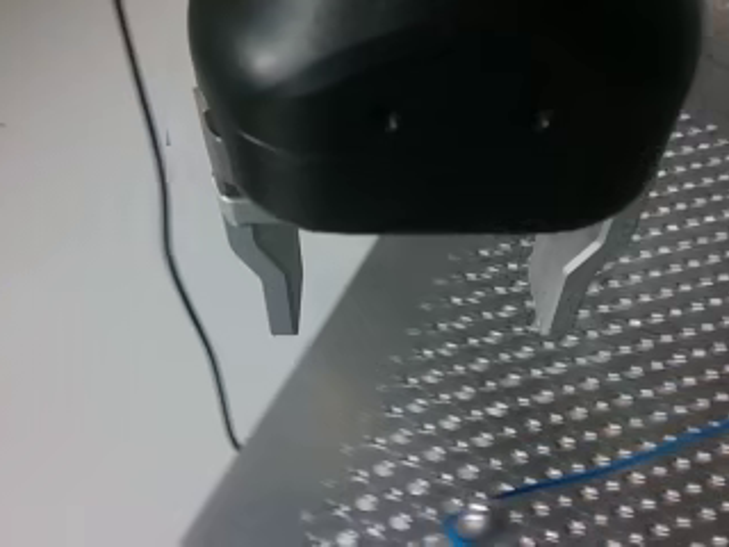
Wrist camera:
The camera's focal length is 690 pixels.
<question>What distance is the spot at x=670, y=233 from the camera at? Report lengths in millimetres.</question>
<answer>454mm</answer>
<question>So which is further, the spot at x=422, y=251 or the spot at x=598, y=523?</question>
<answer>the spot at x=422, y=251</answer>
<question>Checking: how far is the spot at x=379, y=404 from my camera right now? Report lengths in millimetres.</question>
<answer>383mm</answer>
<question>Estimate the distance from the camera to the spot at x=374, y=386. Report lengths in millimetres.</question>
<answer>388mm</answer>
<question>Give me the depth of the spot at x=716, y=322. Report lengths in millimetres.</question>
<answer>422mm</answer>
<question>Camera-to-spot at x=636, y=249 range? Report lengths in millimetres.</question>
<answer>445mm</answer>
